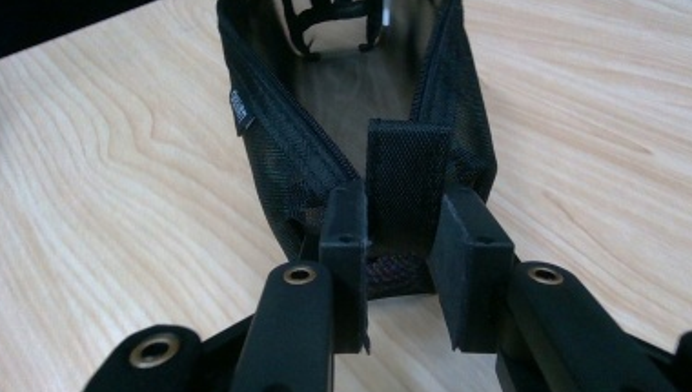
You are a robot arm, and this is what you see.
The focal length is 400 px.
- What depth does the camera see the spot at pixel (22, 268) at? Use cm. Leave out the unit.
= 18
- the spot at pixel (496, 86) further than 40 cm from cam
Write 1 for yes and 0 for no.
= 0
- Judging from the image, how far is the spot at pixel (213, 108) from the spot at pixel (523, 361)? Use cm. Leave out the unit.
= 23
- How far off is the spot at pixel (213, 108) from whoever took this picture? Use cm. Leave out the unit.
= 25
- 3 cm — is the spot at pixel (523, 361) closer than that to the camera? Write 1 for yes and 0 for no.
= 0
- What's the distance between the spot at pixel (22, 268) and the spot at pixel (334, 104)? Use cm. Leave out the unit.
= 17
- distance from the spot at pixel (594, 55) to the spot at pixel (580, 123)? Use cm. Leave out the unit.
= 8
